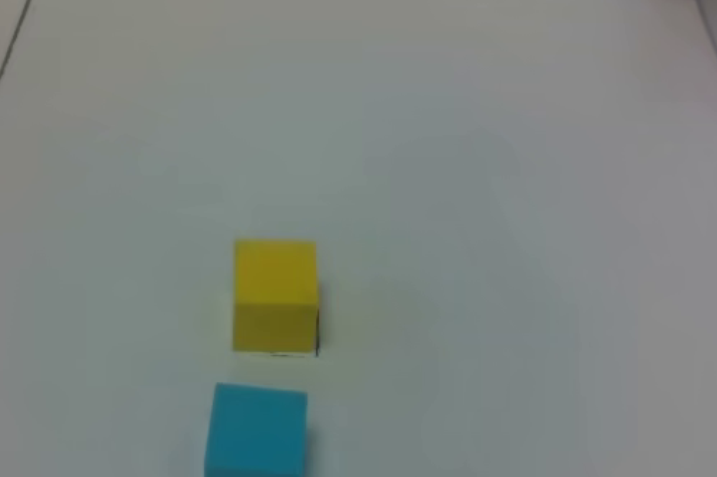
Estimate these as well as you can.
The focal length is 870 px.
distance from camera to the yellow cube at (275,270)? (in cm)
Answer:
42.2
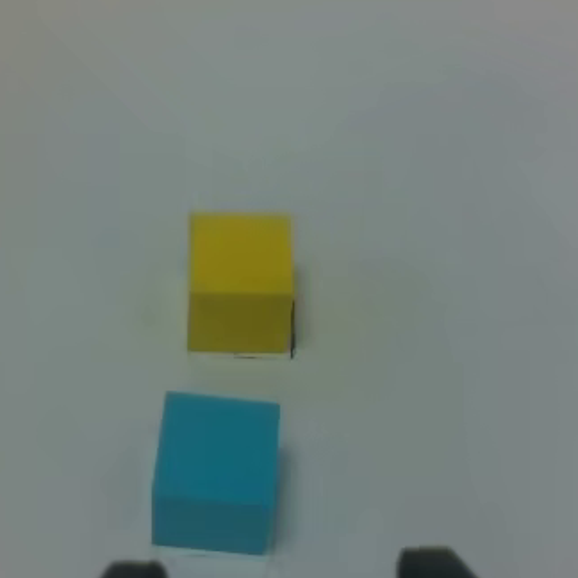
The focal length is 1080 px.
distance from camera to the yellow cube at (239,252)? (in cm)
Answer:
42.2
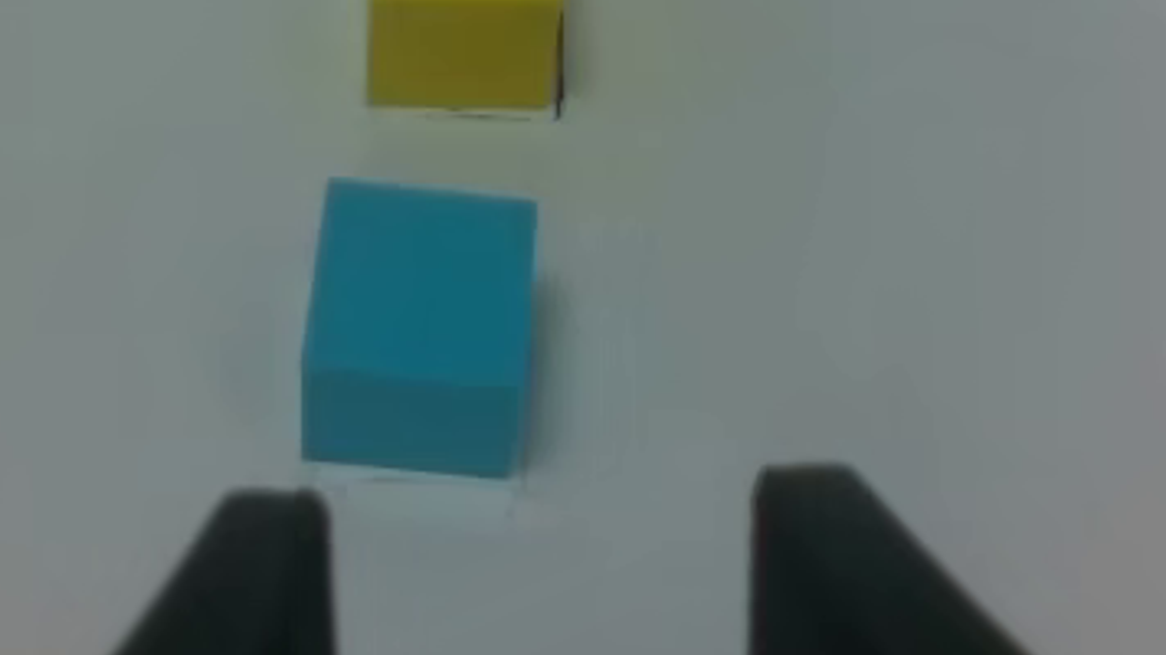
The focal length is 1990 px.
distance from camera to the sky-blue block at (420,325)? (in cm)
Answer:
36.6
